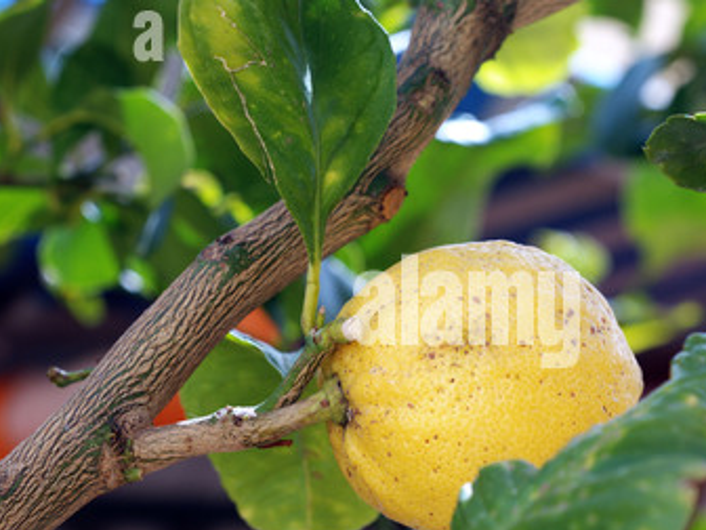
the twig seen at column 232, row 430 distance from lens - 33.8 cm.
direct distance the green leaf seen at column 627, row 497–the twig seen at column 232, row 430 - 9.4 cm.
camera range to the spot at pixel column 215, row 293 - 35.4 cm.
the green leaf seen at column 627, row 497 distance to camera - 29.2 cm.
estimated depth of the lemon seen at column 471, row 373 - 35.3 cm.
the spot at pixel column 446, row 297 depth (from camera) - 36.2 cm.
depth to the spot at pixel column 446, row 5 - 37.7 cm.
